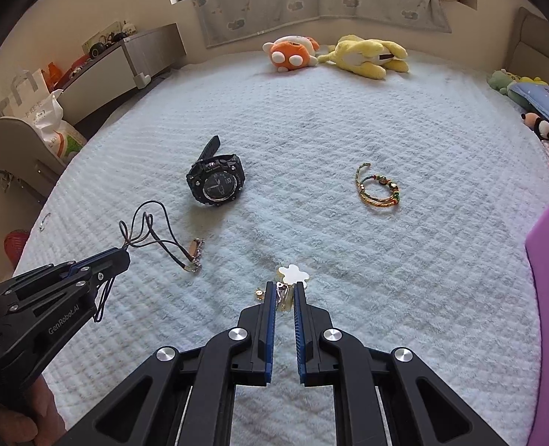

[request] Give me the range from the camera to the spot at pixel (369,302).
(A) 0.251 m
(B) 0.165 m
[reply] (B) 0.165 m
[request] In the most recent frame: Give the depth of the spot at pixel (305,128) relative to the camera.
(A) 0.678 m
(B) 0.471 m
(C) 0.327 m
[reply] (C) 0.327 m
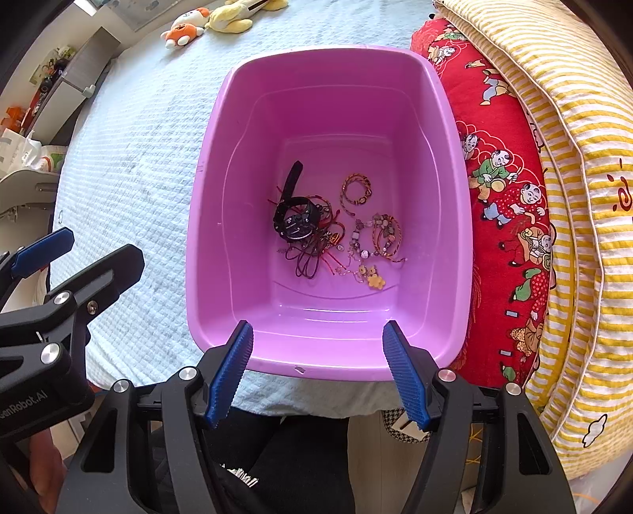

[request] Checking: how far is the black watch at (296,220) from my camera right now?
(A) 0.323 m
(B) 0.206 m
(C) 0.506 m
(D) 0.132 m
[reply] (A) 0.323 m
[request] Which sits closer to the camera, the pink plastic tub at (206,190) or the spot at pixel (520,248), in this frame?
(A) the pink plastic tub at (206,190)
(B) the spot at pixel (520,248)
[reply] (B) the spot at pixel (520,248)
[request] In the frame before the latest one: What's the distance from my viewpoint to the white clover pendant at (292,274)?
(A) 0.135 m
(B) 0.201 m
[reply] (A) 0.135 m
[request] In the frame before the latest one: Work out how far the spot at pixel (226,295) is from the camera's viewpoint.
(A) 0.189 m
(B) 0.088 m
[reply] (A) 0.189 m
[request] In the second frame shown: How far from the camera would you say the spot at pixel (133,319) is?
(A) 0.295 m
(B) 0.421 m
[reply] (B) 0.421 m
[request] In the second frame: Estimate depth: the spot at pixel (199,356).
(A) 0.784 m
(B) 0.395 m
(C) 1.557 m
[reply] (B) 0.395 m
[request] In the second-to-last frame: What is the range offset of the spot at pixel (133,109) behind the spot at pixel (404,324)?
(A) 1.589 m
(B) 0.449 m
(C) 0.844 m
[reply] (B) 0.449 m
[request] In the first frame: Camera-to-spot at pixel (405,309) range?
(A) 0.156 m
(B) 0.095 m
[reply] (A) 0.156 m
